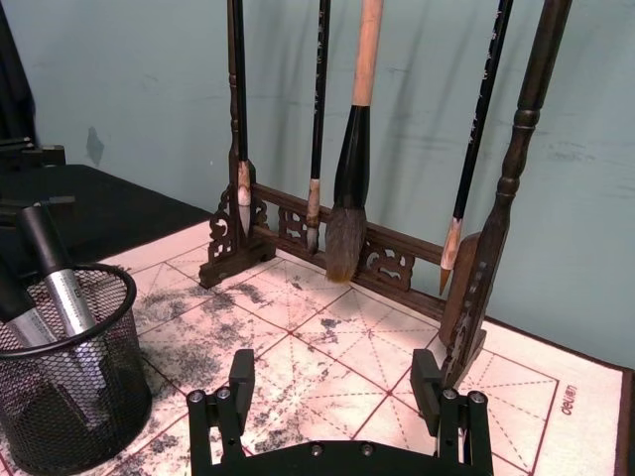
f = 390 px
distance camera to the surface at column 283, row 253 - 47.9 cm
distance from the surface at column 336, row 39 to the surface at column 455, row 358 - 31.8 cm
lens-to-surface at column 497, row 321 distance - 37.5 cm
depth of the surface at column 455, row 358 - 27.0 cm
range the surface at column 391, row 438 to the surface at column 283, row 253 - 26.4 cm
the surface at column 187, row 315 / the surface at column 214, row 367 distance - 7.5 cm
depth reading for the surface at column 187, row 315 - 36.4 cm
